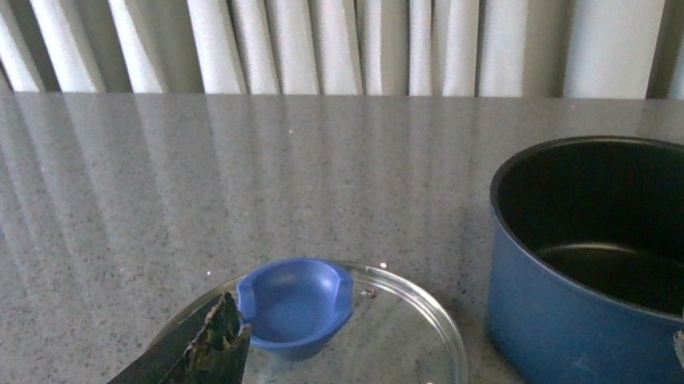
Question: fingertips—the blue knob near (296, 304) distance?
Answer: The gap is 17.8 centimetres.

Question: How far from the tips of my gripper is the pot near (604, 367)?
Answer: The fingertips are 15.4 centimetres from the pot near (604, 367).

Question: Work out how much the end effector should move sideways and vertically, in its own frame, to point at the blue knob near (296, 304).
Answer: The sideways and vertical offset from the gripper's axis to the blue knob near (296, 304) is 6.2 centimetres to the left and 11.3 centimetres down.

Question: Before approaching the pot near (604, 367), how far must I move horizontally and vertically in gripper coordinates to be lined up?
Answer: In gripper coordinates, pointing the fingers straight at the pot near (604, 367) calls for a shift of 7.6 centimetres to the right and 10.8 centimetres down.

